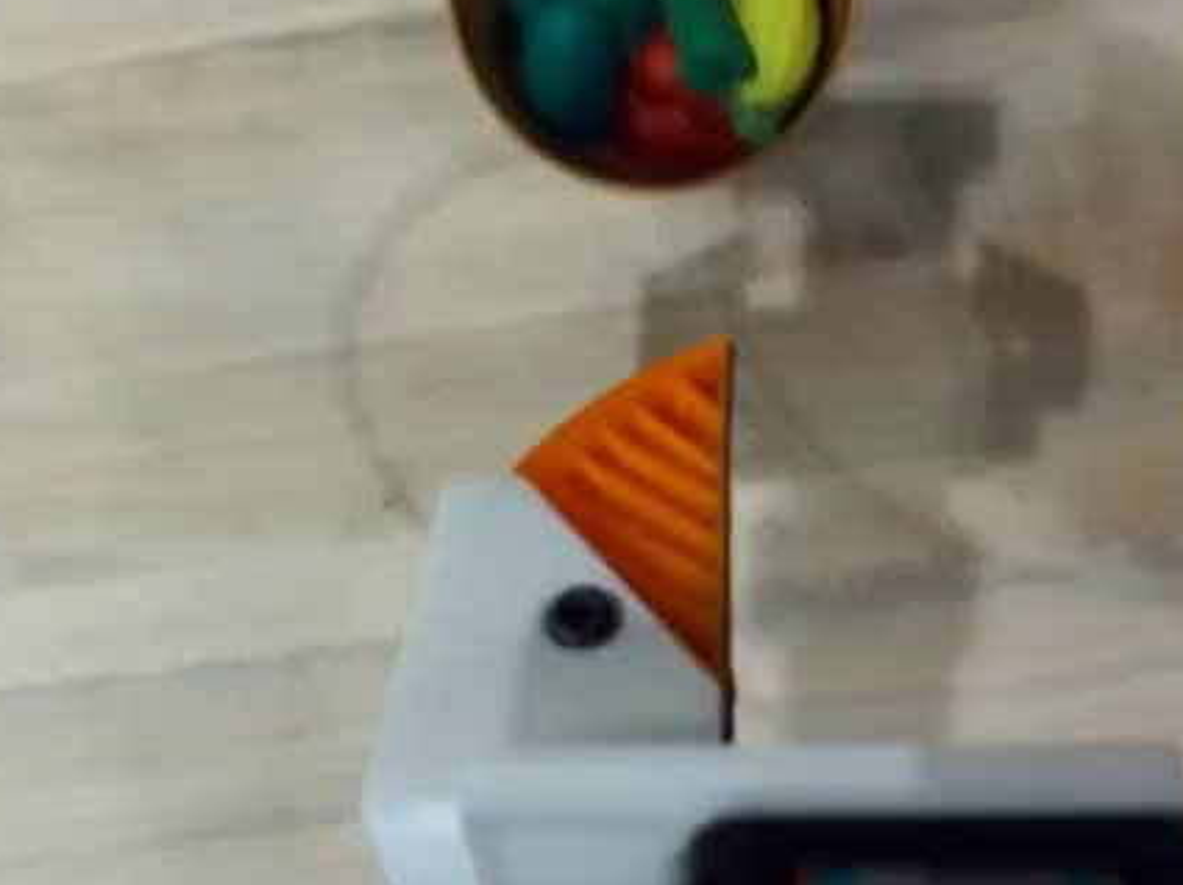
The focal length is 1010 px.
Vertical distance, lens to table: 453 mm
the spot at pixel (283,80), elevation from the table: 0 mm
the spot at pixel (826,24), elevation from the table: 83 mm
